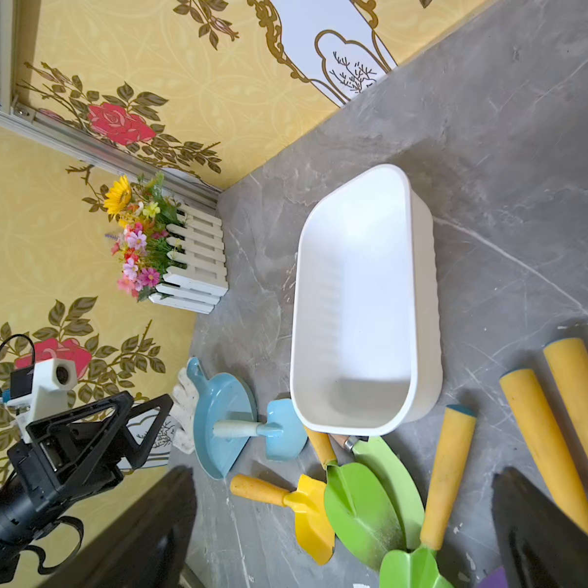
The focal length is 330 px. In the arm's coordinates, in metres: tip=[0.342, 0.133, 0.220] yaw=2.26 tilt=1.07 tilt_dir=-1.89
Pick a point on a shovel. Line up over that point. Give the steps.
Shovel: at (407, 570)
Going straight down, the gripper lands at: (537, 458)
Gap right in the image ≈ -0.107 m
Gap up in the image ≈ -0.081 m
Image right, in the arm's axes = (cos(yaw), sin(yaw)) = (cos(2.26), sin(2.26)) = (-0.636, 0.772)
Image up, in the arm's axes = (-sin(yaw), cos(yaw)) = (-0.772, -0.636)
Move = gap right * image right + gap up * image up = -0.107 * (-0.636, 0.772) + (-0.081) * (-0.772, -0.636) = (0.131, -0.031) m
Goal = tip + move = (0.342, 0.133) + (0.131, -0.031) = (0.473, 0.102) m
Length of the move = sqrt(0.131^2 + (-0.031)^2) = 0.135 m
Lined up already (within 0.02 m)? 0.135 >= 0.02, so no
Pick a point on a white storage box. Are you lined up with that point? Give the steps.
White storage box: at (365, 378)
Going straight down, the gripper lands at: (537, 458)
Gap right in the image ≈ -0.163 m
Gap up in the image ≈ 0.067 m
Image right, in the arm's axes = (cos(yaw), sin(yaw)) = (cos(2.26), sin(2.26)) = (-0.636, 0.772)
Image up, in the arm's axes = (-sin(yaw), cos(yaw)) = (-0.772, -0.636)
Move = gap right * image right + gap up * image up = -0.163 * (-0.636, 0.772) + 0.067 * (-0.772, -0.636) = (0.052, -0.168) m
Goal = tip + move = (0.342, 0.133) + (0.052, -0.168) = (0.394, -0.035) m
Length of the move = sqrt(0.052^2 + (-0.168)^2) = 0.176 m
Lined up (within 0.02 m)? 0.176 >= 0.02, so no
